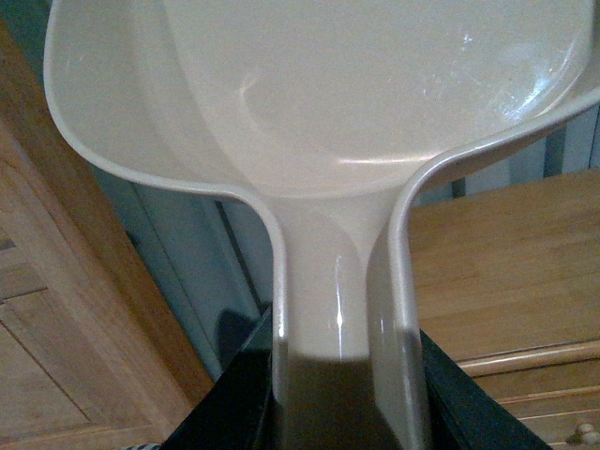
Which is closest to the camera between the surface at <493, 295> and the dustpan at <376, 93>?
dustpan at <376, 93>
Which is closest to the camera between the surface at <197, 161> and the surface at <283, 392>?
surface at <283, 392>
Which is closest to the camera between the surface at <571, 118> and the surface at <154, 336>?
surface at <571, 118>
Which is closest to the camera between the surface at <39, 172> and the surface at <217, 55>?
surface at <217, 55>
What's the straight distance from the dustpan at <376, 93> over to the surface at <197, 161>, in inches? A rough figure will do.
3
Between the surface at <217, 55> and the surface at <571, 118>, what's the distance, in inches? A rough figure will do.
6
